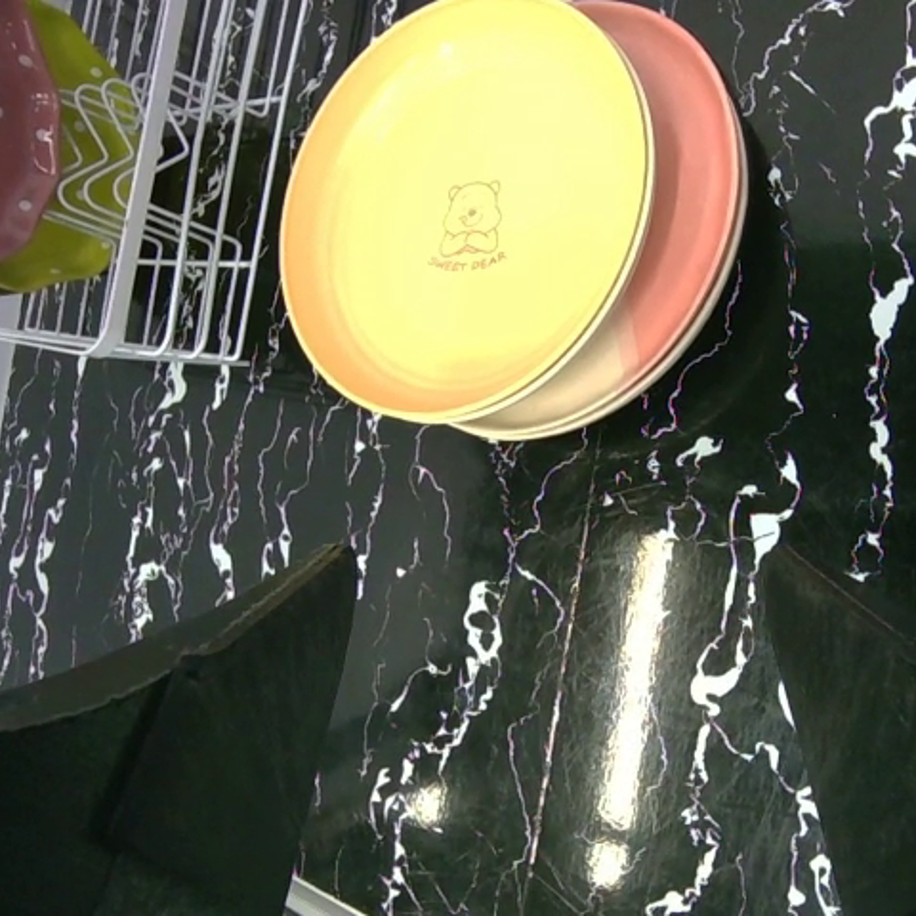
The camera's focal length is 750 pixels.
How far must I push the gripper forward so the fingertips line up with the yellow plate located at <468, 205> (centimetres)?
Around 24 cm
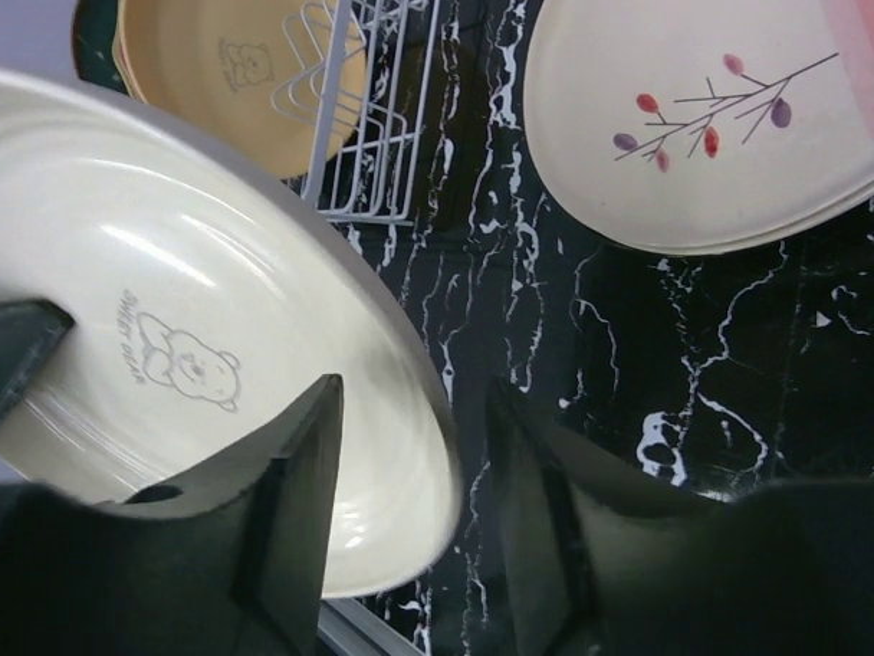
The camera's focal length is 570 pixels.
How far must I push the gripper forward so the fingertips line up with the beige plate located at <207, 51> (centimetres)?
Around 38 cm
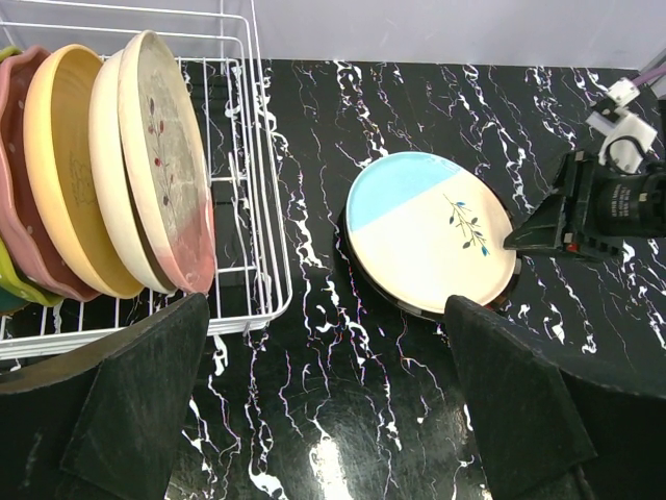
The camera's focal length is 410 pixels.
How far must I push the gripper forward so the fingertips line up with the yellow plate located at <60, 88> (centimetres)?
Around 17 cm
